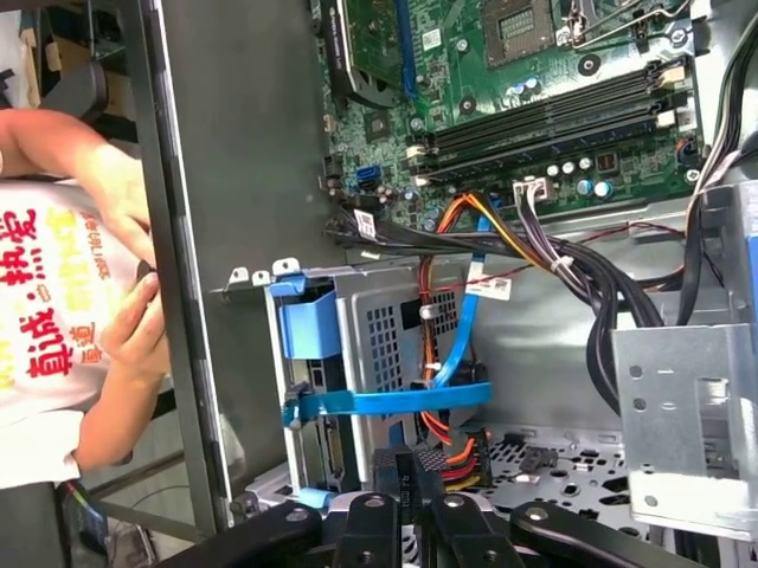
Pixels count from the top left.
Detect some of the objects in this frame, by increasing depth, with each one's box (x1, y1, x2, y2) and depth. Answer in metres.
silver metal bracket: [614, 324, 758, 541]; 0.133 m
metal hard drive cage: [251, 259, 467, 493]; 0.244 m
green motherboard: [314, 0, 702, 231]; 0.324 m

